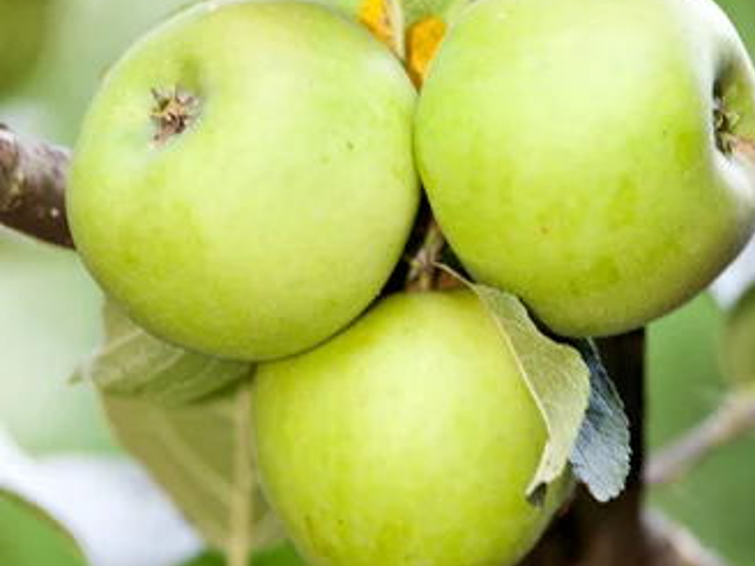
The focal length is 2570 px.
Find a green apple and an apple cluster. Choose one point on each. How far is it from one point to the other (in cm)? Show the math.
Green apple: at (592, 143), depth ≈ 48.1 cm
Apple cluster: at (330, 203), depth ≈ 49.1 cm
Gap in the image plane ≈ 5.1 cm
Depth gap = 49.1 - 48.1 = 1.0 cm
Distance = √(gap in the image plane² + depth gap²) = √(5.1² + 1.0²) = 5.2 cm
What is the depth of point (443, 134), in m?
0.493
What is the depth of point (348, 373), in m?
0.514
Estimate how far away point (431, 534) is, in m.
0.516
